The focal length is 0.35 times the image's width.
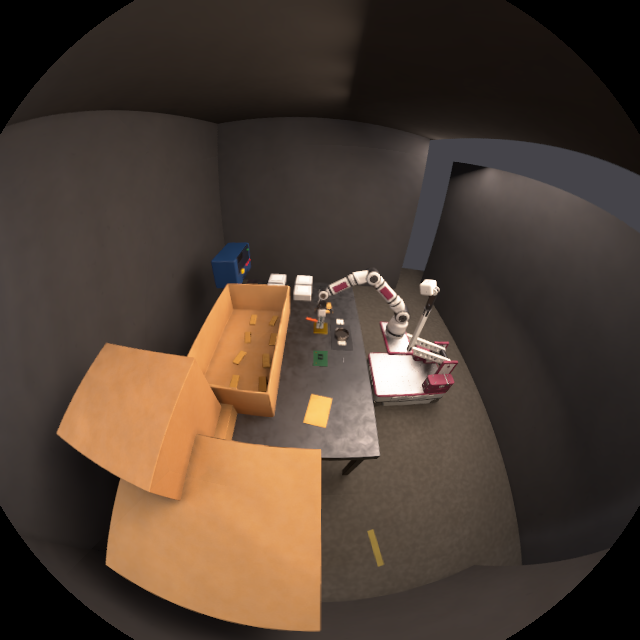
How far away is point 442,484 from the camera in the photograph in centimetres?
138.9

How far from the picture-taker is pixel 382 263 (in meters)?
3.447

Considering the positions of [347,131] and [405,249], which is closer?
[347,131]

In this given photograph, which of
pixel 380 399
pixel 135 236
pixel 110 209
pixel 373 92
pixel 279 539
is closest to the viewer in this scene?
pixel 279 539

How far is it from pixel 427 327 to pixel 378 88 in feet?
9.740

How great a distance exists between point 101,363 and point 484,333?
3.373 meters

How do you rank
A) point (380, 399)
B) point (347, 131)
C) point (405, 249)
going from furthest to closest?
point (405, 249)
point (347, 131)
point (380, 399)

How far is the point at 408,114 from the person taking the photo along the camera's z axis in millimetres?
1325

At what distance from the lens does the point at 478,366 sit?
7.336ft

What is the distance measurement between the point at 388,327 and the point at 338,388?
2.109 feet

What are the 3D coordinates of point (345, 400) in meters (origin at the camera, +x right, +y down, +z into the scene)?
(0.155, 0.488, 1.286)

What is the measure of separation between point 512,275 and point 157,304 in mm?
3588

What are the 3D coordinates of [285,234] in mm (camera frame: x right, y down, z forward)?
(-517, -1281, 3146)

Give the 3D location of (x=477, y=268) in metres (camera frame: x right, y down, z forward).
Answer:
(2.032, -0.664, 2.324)

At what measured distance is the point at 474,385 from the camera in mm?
2236

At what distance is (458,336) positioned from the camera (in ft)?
8.970

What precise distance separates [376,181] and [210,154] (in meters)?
2.277

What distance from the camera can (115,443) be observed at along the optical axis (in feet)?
1.470

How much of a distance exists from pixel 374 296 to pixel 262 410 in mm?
2827

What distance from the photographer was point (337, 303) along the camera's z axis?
2.032 metres

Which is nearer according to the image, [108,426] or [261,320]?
[108,426]

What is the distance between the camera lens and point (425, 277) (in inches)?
149.83

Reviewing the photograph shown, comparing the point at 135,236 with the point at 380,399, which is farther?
the point at 380,399
